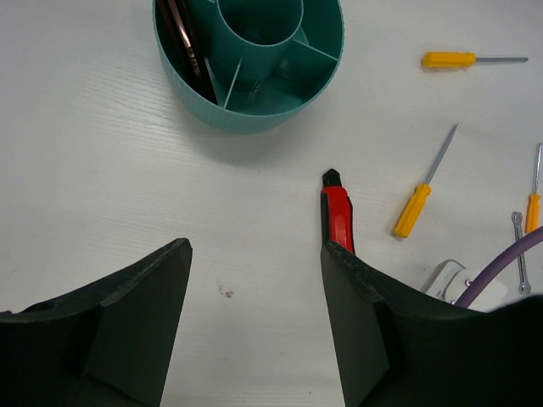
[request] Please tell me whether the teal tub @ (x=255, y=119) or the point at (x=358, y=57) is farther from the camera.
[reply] point at (x=358, y=57)
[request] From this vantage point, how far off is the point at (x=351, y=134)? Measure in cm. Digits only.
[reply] 36.9
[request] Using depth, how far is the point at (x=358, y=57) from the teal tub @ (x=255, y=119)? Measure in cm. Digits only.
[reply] 19.0
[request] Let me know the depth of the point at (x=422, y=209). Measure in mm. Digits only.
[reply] 389
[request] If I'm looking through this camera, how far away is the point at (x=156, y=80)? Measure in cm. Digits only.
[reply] 32.2
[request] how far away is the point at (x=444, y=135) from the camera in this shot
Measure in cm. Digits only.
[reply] 39.6
